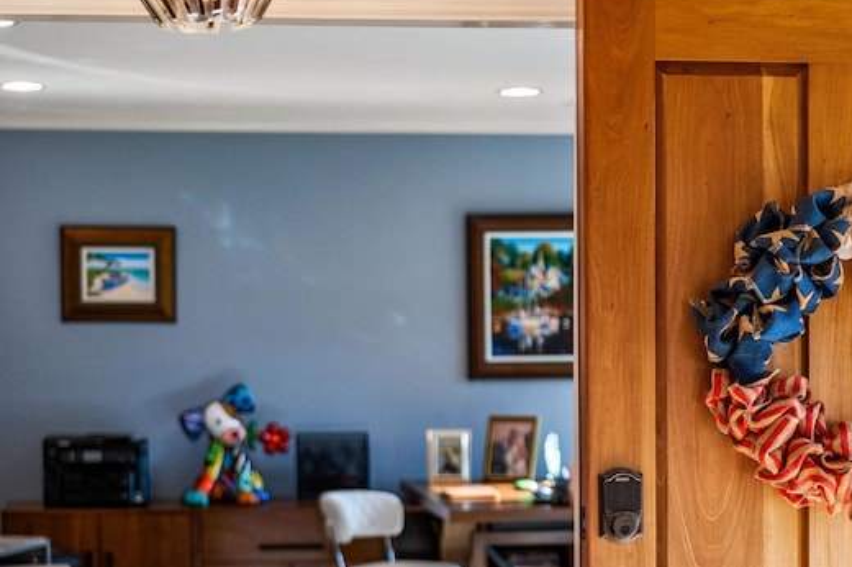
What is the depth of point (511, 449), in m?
8.016
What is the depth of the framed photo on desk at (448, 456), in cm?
794.9
